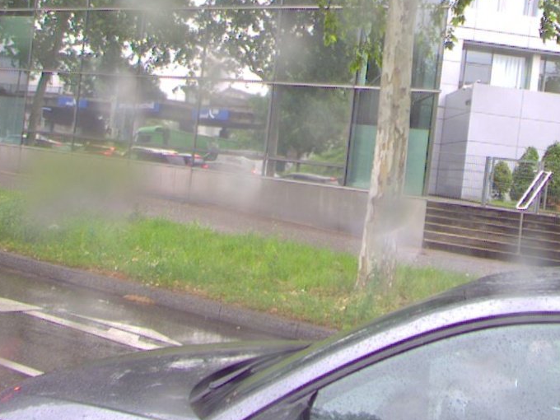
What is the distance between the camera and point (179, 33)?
33210mm

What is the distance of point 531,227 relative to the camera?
61.6 ft

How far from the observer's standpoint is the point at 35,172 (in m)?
27.5

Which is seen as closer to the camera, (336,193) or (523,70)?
(336,193)

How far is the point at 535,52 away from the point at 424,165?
2688cm

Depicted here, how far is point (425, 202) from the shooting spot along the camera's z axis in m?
19.2

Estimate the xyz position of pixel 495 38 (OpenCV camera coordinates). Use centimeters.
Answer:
(1162, -886, 4276)

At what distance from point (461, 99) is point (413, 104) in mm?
30532

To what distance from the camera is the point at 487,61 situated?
148 feet

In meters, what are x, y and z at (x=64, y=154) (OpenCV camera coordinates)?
(-6.86, -1.74, 26.59)

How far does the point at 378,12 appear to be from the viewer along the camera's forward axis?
11760mm

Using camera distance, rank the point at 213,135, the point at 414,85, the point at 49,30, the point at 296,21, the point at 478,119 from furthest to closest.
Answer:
the point at 49,30 > the point at 478,119 > the point at 296,21 > the point at 213,135 > the point at 414,85

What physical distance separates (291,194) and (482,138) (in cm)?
1821

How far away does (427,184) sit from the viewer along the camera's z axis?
1923 cm

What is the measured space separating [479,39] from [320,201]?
25.4 metres

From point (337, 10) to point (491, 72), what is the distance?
1270 inches

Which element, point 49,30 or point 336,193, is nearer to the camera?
point 336,193

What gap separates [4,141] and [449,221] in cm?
1630

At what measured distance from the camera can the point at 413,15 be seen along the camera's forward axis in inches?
381

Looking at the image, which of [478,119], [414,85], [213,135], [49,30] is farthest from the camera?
[49,30]

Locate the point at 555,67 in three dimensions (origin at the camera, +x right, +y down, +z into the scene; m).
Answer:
(15.57, -7.70, 44.71)

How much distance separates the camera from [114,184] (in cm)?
2529

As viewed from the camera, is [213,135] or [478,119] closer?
[213,135]
